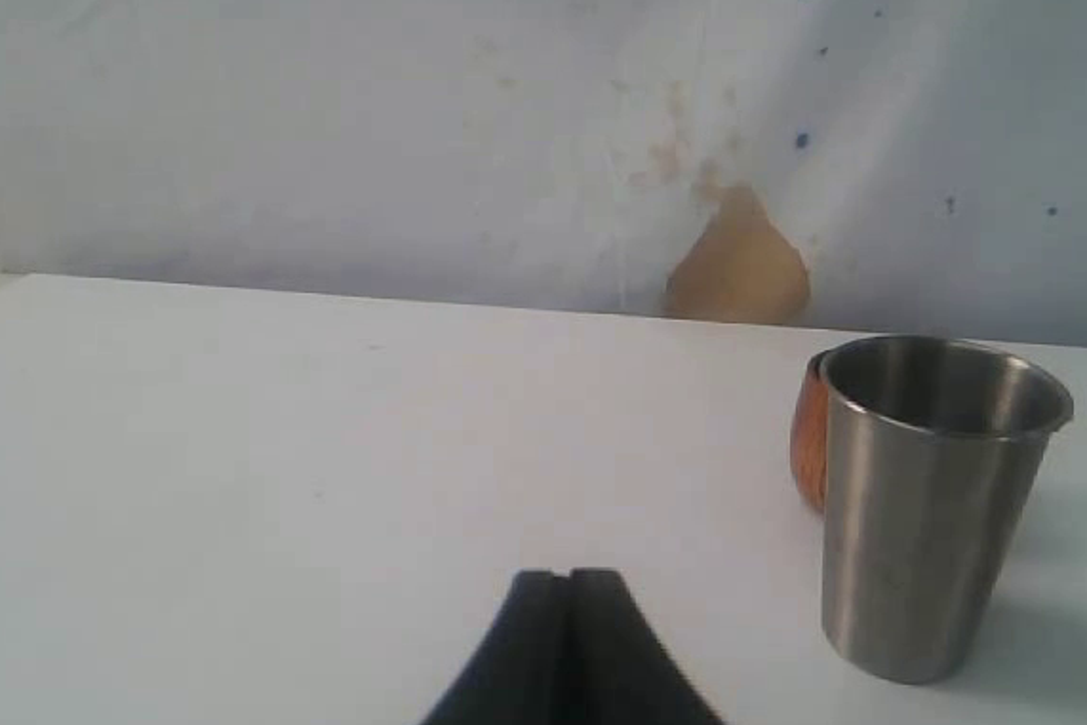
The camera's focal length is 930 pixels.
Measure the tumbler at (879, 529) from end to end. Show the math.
True size ~ 13.3 cm
Opposite edges: (830, 641), (961, 342)
Size in pixels = sqrt((961 - 830)**2 + (641 - 342)**2) = 326 px
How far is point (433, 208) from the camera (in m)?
0.73
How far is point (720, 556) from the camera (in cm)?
44.5
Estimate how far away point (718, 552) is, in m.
0.45
